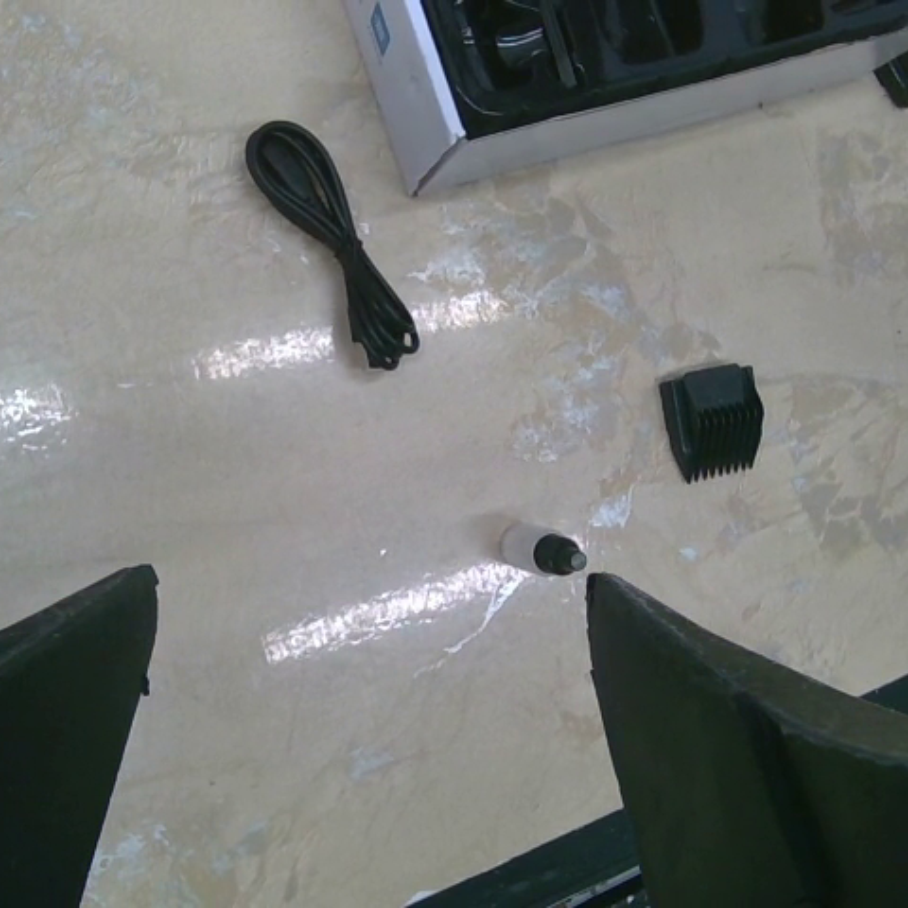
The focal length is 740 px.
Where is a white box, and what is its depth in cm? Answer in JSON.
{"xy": [437, 156], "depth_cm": 28.2}
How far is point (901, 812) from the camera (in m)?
0.055
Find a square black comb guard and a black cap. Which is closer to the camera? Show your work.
Square black comb guard: pixel (710, 405), depth ≈ 35.2 cm
Black cap: pixel (558, 557), depth ≈ 29.9 cm
Comparison: 29.9 < 35.2
Answer: black cap
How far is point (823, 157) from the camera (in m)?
0.388
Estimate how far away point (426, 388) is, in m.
0.327
